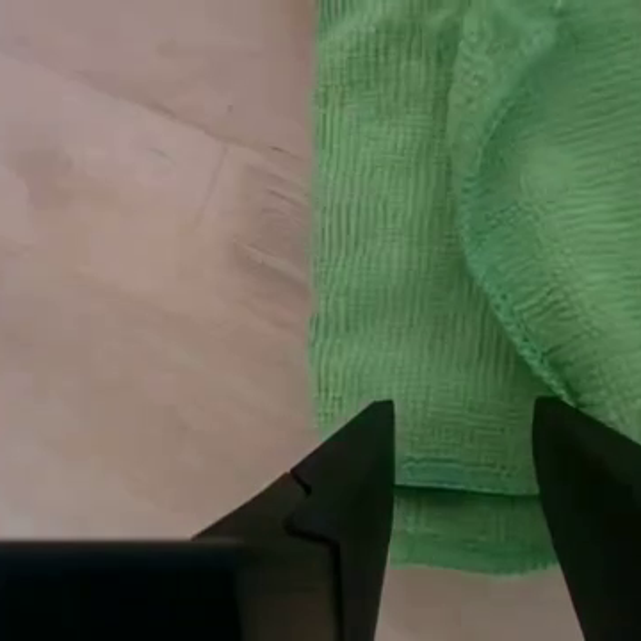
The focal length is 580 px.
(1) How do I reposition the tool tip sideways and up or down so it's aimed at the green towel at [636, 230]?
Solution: right by 3.6 centimetres, up by 3.2 centimetres
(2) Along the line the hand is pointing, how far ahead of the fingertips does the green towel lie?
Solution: 2.1 centimetres
